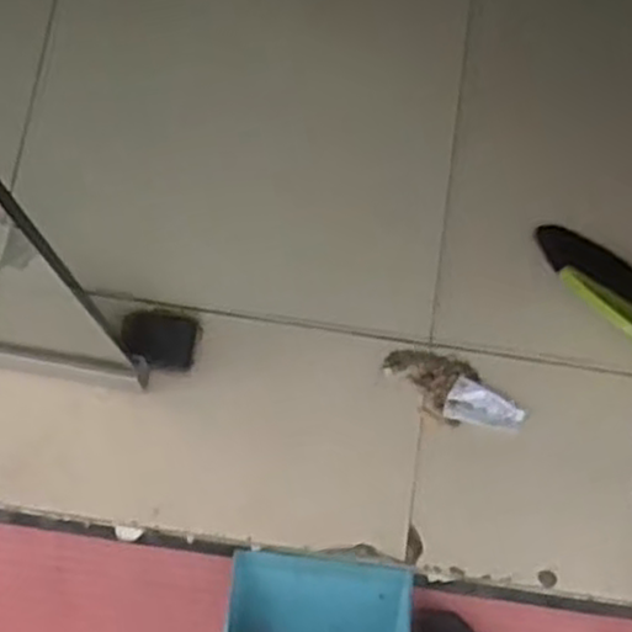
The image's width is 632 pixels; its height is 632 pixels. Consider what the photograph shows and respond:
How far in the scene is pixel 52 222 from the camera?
4.214 feet

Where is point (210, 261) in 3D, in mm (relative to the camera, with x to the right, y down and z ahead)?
(-150, -77, 1282)

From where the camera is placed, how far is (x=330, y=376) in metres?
1.21

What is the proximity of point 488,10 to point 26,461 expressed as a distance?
0.93 metres

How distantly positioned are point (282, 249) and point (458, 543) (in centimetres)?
47.0

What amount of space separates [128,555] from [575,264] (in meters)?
0.72

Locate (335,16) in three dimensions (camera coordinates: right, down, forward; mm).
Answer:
(31, -466, 1419)

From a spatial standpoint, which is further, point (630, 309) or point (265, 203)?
point (265, 203)

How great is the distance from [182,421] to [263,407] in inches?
4.20

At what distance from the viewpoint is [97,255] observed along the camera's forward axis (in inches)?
50.23

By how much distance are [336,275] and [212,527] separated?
0.38m

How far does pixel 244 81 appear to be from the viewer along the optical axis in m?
1.41

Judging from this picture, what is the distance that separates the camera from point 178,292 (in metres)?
1.24

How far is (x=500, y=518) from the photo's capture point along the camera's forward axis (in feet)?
3.91

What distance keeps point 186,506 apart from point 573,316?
0.57 meters

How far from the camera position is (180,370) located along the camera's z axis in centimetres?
119.3

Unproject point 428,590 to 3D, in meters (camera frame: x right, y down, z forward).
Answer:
(0.152, 0.372, 1.219)

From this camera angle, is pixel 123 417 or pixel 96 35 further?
pixel 96 35

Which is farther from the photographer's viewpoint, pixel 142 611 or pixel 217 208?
pixel 217 208

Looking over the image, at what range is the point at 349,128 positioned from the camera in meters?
1.39

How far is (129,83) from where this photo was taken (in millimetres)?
1383
